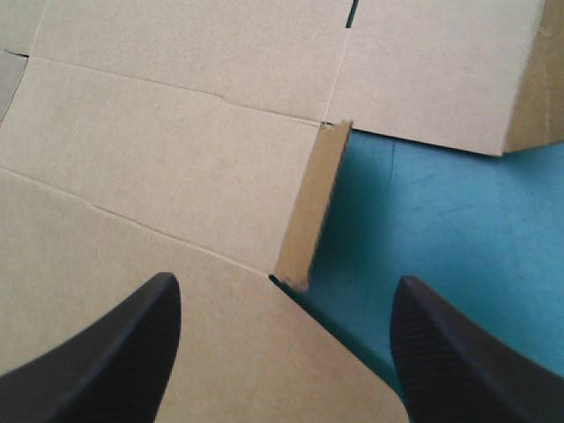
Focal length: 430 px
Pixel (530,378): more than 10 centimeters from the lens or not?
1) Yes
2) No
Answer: 2
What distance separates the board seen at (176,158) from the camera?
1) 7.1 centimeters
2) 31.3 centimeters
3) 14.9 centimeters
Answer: 2
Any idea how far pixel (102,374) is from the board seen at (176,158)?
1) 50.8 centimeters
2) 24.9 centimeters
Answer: 2
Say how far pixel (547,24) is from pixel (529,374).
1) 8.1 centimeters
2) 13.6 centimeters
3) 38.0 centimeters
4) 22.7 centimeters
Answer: 4
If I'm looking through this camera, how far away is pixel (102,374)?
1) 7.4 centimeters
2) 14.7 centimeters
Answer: 1
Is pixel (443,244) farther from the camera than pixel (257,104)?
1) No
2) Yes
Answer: 1
